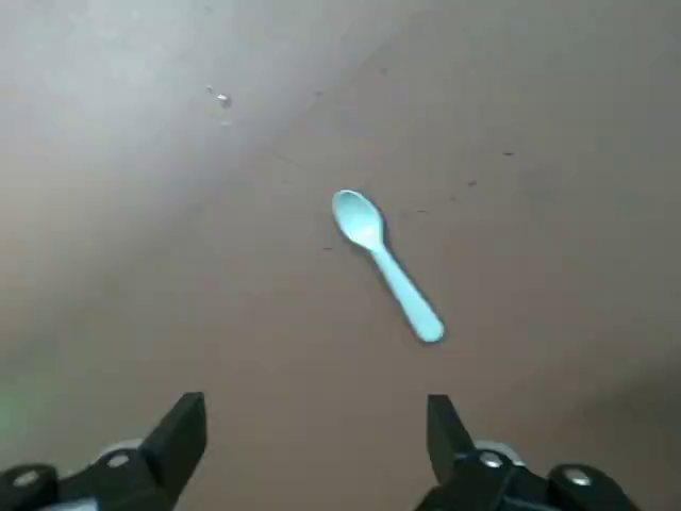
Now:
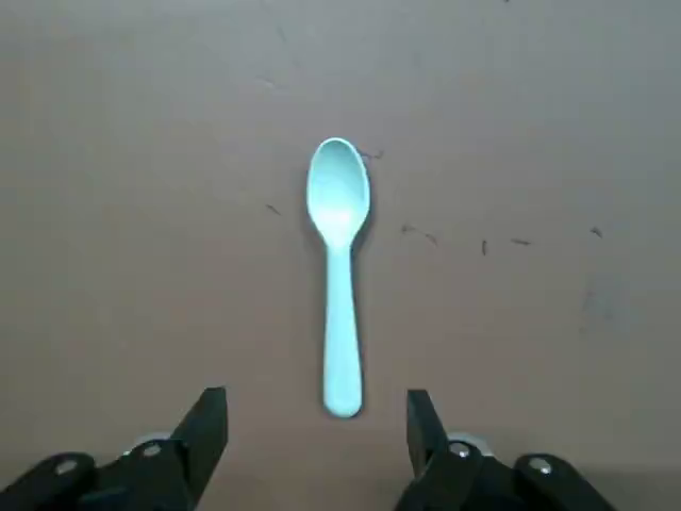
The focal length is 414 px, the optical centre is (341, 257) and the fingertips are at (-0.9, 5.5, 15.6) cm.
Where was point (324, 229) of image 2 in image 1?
[359, 241]
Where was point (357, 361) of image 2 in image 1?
[426, 304]
